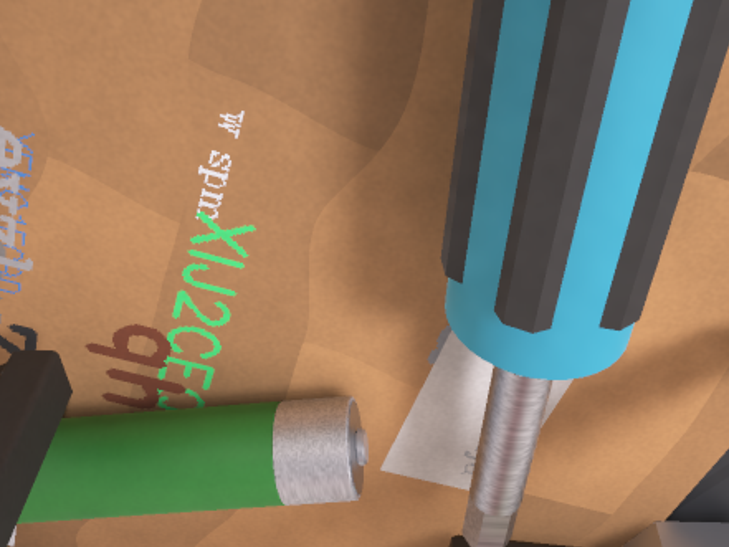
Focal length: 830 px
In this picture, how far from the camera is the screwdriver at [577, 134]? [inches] ~2.7 in.
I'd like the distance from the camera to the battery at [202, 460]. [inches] ~4.4 in.
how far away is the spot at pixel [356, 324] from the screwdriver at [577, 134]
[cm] ~5.2 cm.
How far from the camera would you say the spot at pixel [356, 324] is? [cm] ~11.2 cm.
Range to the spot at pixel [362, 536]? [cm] ~14.2 cm.
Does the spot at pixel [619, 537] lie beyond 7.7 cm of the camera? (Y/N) Y.
